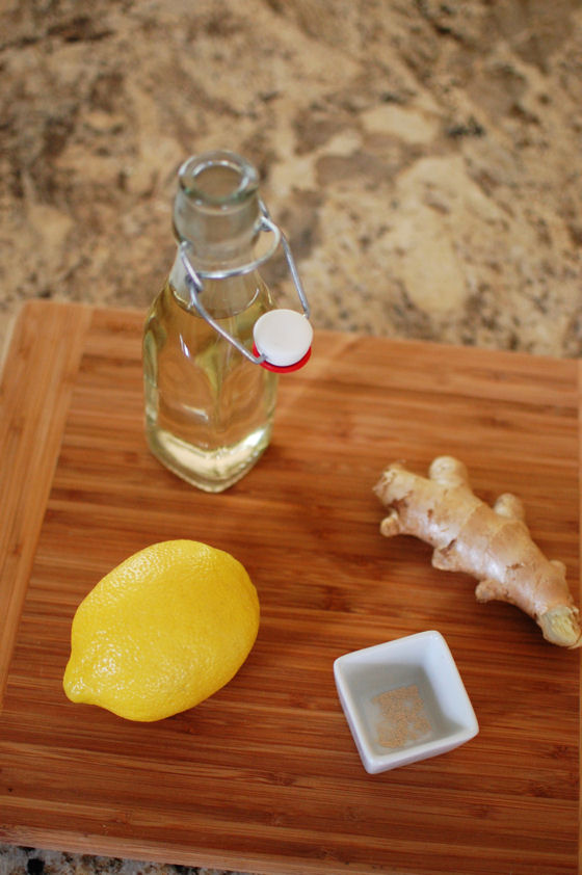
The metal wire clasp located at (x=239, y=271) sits 52 cm from the camera.
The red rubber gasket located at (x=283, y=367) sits 53 cm from the camera.
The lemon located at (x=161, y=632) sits 54 cm from the camera.
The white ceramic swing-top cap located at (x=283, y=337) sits 53 cm from the camera.
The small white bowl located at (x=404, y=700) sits 57 cm from the camera.
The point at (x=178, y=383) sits 59 cm from the camera.
